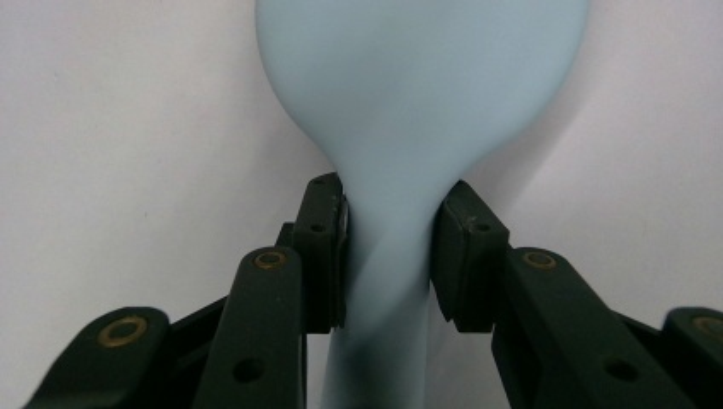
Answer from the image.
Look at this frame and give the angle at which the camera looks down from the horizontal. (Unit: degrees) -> 82
